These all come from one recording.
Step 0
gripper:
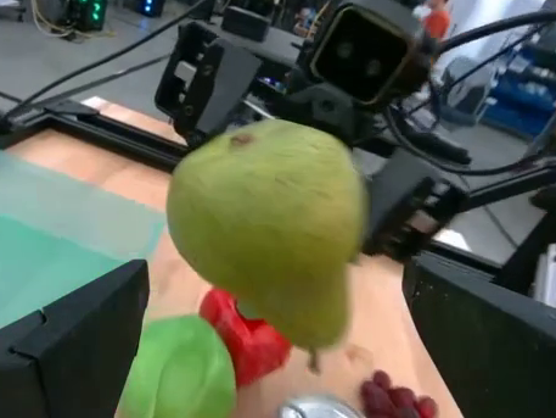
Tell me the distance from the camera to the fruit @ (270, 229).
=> 0.125 m
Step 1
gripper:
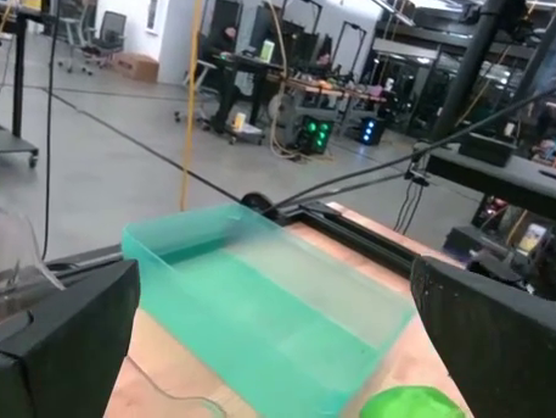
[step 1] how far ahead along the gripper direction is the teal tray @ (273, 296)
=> 0.308 m
